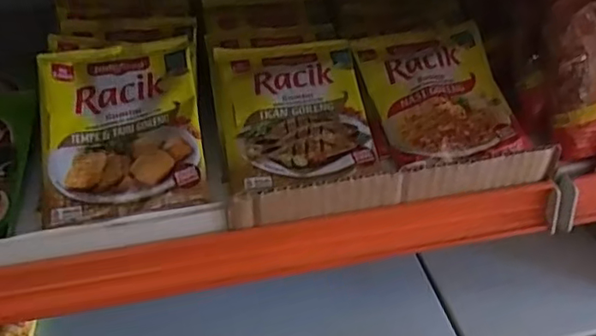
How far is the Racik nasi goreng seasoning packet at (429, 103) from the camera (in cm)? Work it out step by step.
Endpoints: (351, 41), (529, 146)
Physical span ≈ 15.1 cm
Apparent span = √((529 - 351)² + (146 - 41)²) = 207 px
Focal length ≈ 560 px
Depth = focal length × physical span / apparent span = 560 × 15.1 / 207 = 40.9 cm
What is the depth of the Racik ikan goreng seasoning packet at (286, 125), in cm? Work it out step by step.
Endpoints: (218, 123), (362, 100)
Physical span ≈ 10.3 cm
Apparent span = √((362 - 218)² + (123 - 100)²) = 146 px
Depth = focal length × physical span / apparent span = 560 × 10.3 / 146 = 39.5 cm
